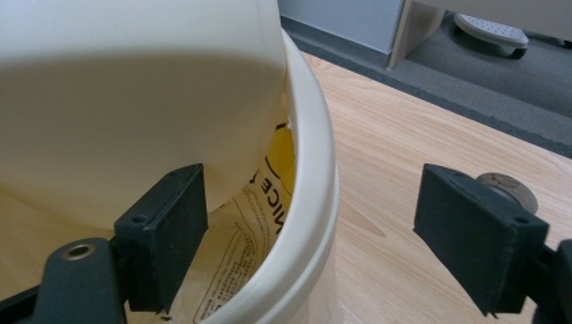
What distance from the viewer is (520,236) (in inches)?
2.41

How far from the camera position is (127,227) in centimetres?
6.1

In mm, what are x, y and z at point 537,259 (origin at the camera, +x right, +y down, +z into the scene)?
(54, 21, 62)

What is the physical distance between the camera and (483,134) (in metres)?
0.306

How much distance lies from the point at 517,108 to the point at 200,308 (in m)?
1.479

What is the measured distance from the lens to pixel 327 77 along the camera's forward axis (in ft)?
1.244

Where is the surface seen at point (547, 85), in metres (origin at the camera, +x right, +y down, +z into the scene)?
(1.174, -0.341, 1.307)

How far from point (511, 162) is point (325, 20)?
1445 mm

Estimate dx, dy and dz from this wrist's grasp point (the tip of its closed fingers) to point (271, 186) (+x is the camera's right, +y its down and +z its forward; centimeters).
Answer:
(-1.8, 1.0, 7.9)

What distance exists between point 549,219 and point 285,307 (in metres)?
0.273

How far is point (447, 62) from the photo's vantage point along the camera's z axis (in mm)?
1449

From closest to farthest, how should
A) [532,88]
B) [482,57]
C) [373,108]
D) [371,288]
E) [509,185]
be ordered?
[371,288]
[509,185]
[373,108]
[532,88]
[482,57]

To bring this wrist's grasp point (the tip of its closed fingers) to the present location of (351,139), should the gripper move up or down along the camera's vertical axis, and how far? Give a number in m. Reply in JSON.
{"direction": "up", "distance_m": 0.029}

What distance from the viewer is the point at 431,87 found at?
4.352 ft

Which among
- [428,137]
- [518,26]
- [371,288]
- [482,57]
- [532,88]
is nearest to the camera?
[371,288]

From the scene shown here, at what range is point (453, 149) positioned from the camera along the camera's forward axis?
0.293 meters

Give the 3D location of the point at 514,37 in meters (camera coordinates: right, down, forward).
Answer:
(1.105, -0.601, 1.403)

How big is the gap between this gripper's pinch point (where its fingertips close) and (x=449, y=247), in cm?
5.1

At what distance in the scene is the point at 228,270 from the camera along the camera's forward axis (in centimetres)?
20.7

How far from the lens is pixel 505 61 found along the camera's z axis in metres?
1.446

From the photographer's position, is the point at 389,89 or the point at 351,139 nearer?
the point at 351,139

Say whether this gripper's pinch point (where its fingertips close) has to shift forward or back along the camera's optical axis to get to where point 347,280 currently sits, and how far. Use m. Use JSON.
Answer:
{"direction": "forward", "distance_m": 0.098}

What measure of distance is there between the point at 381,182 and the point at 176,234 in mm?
226

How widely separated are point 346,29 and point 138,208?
1.604 meters

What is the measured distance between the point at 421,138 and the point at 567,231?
13.5 cm

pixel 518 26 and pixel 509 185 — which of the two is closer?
pixel 509 185

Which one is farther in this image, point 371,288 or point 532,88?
point 532,88
